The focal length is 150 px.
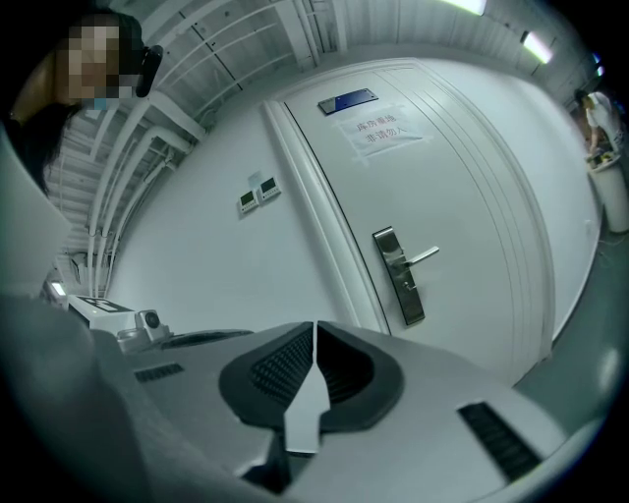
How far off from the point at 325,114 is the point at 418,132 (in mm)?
414

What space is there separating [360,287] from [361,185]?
354mm

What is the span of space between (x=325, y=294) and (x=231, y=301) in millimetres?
421

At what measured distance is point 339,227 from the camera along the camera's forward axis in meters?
0.494

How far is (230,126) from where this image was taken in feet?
2.298

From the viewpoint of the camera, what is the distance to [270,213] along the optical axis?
1.859 ft

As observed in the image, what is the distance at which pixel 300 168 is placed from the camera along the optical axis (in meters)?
0.532

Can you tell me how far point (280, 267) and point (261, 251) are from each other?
0.104 m

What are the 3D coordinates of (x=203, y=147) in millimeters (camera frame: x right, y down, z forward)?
(-754, -688, 747)

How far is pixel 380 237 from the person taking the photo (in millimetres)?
457

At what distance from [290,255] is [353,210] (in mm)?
274

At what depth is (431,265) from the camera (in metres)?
0.417

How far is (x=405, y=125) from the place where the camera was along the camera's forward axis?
46.0cm

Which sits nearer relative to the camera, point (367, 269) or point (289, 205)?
point (367, 269)

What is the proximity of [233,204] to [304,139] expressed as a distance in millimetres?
430

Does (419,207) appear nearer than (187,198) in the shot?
Yes

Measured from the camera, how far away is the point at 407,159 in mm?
456

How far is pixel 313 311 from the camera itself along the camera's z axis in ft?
1.627

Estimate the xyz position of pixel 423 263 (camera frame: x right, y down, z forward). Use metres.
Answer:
(0.354, 0.048, 0.425)

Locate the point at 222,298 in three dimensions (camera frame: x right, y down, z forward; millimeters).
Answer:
(-423, 224, 596)

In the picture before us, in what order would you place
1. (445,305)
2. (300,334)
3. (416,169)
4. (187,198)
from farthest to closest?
(187,198) → (416,169) → (445,305) → (300,334)

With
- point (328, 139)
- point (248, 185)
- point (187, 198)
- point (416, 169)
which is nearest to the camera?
point (416, 169)

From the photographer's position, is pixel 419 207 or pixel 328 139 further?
pixel 328 139
